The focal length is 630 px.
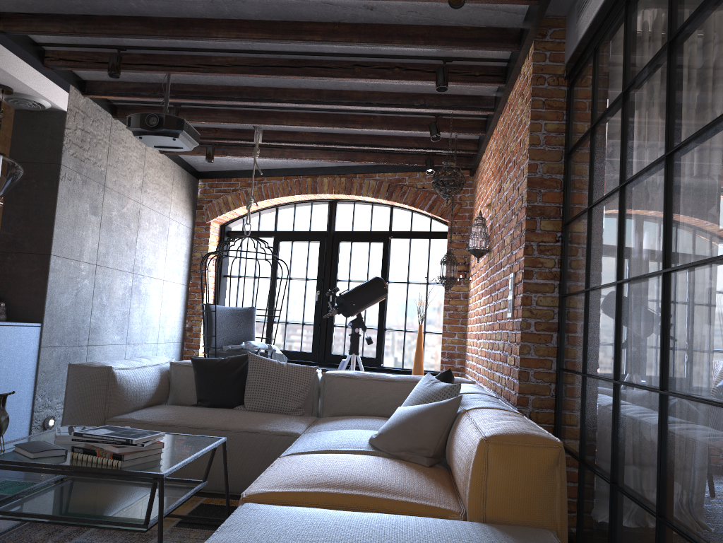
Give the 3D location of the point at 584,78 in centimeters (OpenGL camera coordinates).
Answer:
(110, 97, -309)

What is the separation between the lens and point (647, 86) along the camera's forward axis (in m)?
2.24

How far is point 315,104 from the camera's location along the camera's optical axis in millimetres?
4702

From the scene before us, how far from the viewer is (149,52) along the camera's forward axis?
427 centimetres

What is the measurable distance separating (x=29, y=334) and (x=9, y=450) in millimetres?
2270

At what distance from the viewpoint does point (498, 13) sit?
136 inches

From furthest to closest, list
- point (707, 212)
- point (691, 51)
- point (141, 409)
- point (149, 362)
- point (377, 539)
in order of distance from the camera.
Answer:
point (149, 362)
point (141, 409)
point (691, 51)
point (707, 212)
point (377, 539)

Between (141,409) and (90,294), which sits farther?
(90,294)

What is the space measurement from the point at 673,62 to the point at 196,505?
2852 mm

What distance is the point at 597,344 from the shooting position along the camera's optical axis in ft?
8.62

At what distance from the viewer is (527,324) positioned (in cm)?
329

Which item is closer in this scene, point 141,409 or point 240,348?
point 141,409

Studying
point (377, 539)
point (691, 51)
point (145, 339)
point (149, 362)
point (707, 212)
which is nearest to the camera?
point (377, 539)

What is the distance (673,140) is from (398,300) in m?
43.0

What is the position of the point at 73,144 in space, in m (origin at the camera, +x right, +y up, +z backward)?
(-2.19, 1.00, -4.77)

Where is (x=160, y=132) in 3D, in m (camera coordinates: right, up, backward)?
(-1.37, 0.97, -4.27)

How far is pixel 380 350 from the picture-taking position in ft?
22.3

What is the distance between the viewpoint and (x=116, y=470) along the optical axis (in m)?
2.14

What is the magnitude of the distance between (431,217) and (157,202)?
285 centimetres

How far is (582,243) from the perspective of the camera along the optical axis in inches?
116

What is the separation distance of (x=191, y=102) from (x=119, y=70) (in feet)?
3.31

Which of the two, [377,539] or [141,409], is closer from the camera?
[377,539]

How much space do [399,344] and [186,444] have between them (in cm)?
4229
